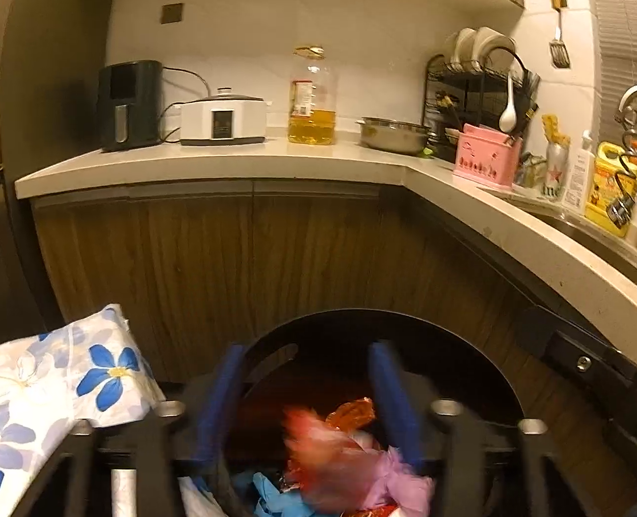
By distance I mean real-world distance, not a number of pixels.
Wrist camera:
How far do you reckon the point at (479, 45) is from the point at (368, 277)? About 866 mm.
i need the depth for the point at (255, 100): About 807 mm.
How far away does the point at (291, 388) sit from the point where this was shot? About 283 mm.
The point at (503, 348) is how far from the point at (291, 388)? About 323 mm.
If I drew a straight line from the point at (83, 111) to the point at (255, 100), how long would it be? About 644 mm.
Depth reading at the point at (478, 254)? About 462 mm.
